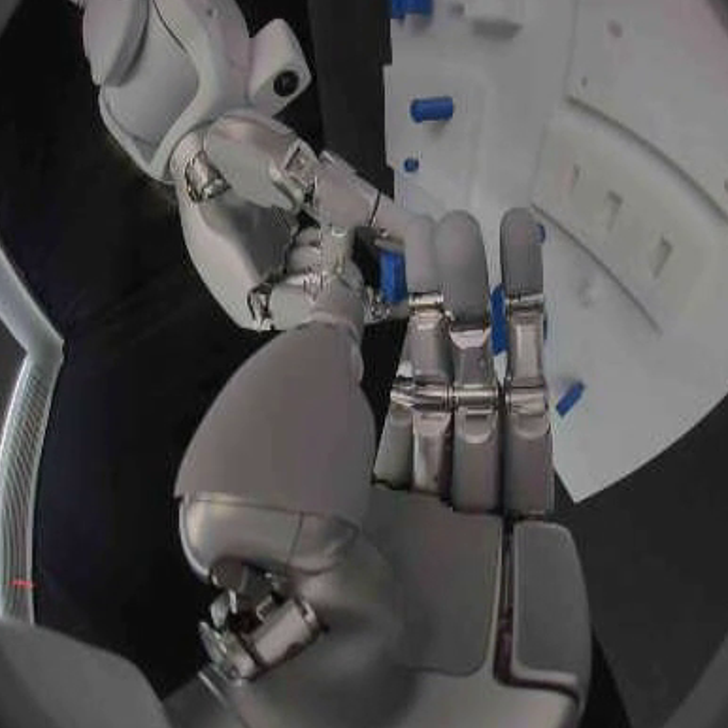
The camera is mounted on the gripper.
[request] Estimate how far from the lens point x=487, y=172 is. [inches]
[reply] about 6.4 in
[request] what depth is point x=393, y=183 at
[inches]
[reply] about 12.1 in
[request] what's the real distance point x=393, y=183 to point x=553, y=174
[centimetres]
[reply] about 23.0 cm
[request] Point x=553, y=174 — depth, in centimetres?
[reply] about 11.6 cm
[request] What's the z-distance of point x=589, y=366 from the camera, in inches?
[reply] about 5.4 in
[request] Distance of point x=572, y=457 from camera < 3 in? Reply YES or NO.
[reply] NO
